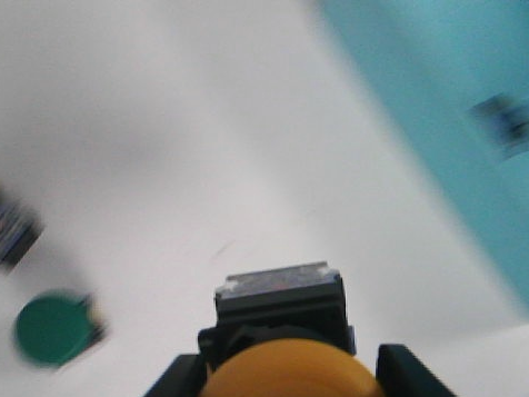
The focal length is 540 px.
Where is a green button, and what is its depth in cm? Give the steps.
Position in the image: (56, 330)
Endpoints: (40, 296), (67, 360)
Span in pixels = √((67 - 40)² + (360 - 296)²) = 69 px
Physical span ≈ 3.7 cm
Distance = focal length · physical span / span in pixels = 540 · 3.7 / 69 = 29.0 cm
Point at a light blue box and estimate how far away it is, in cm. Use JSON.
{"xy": [527, 102], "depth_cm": 46.0}
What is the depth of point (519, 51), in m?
0.465
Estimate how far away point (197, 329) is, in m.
0.383
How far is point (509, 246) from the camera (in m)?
0.384
